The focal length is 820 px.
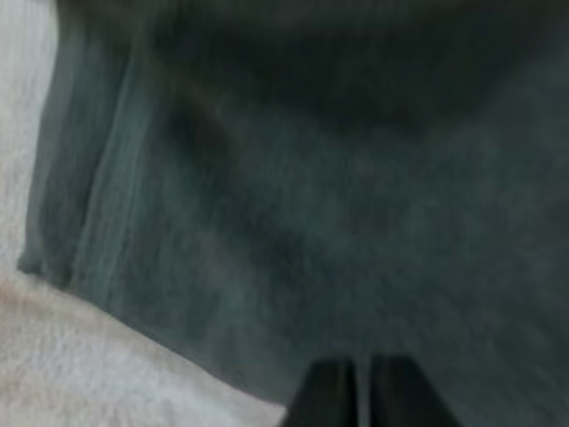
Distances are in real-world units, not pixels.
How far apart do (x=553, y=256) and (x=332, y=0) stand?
0.406 ft

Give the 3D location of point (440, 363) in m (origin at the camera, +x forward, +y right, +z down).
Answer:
(0.279, 0.053, 0.051)

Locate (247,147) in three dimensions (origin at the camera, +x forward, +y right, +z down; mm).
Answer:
(331, -15, -27)

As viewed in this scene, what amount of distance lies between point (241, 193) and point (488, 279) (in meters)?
0.110

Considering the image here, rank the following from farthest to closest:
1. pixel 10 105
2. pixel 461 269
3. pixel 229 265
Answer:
pixel 10 105, pixel 229 265, pixel 461 269

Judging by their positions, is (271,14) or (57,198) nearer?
(271,14)

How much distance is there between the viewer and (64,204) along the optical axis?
15.72 inches

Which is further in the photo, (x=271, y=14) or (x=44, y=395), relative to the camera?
(x=44, y=395)

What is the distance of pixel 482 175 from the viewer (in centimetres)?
27.2

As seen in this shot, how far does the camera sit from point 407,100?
0.947 ft

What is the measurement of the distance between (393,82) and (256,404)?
13.8 centimetres

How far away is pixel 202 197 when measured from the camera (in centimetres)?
34.6

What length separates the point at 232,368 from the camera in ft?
1.104

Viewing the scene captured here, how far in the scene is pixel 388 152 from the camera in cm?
29.3

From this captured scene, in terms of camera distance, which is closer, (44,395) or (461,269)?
(461,269)

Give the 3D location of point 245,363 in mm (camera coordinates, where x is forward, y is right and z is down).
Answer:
(332, -15, 61)

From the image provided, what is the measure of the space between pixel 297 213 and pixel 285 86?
0.050 metres

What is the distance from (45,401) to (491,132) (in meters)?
0.257

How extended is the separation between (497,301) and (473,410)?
1.48 inches

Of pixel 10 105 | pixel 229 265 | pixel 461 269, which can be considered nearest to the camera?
pixel 461 269

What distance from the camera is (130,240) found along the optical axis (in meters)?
0.372

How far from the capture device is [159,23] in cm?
35.5

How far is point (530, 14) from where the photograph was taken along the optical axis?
0.264 metres
